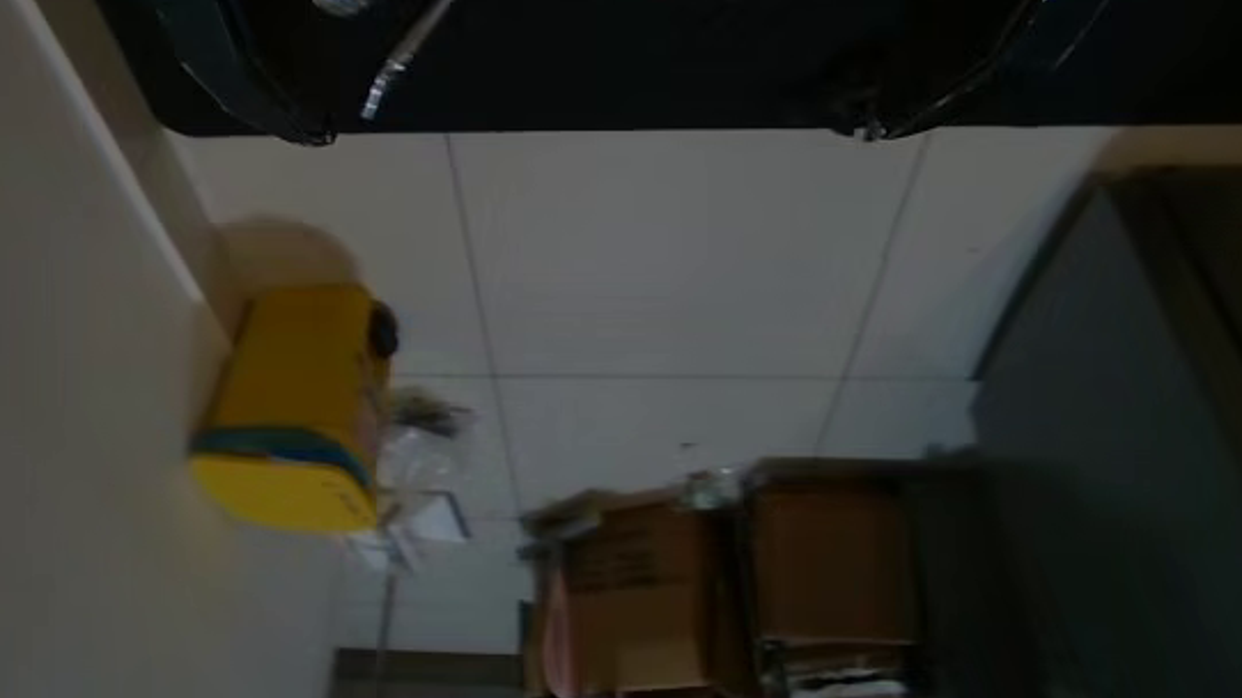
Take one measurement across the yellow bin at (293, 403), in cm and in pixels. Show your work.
Physical span ≈ 18.6 cm
Edge pixels: (217, 395), (383, 414)
Span in pixels = sqrt((383 - 217)^2 + (414 - 395)^2) = 167 px
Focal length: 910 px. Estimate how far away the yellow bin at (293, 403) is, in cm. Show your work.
Distance = focal length * physical span / span in pixels = 910 * 18.6 / 167 = 101.4 cm
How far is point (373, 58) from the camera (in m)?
0.809
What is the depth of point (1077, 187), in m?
0.889
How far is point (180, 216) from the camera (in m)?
0.942
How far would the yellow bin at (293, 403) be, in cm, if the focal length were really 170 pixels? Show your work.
Distance = focal length * physical span / span in pixels = 170 * 18.6 / 167 = 18.9 cm
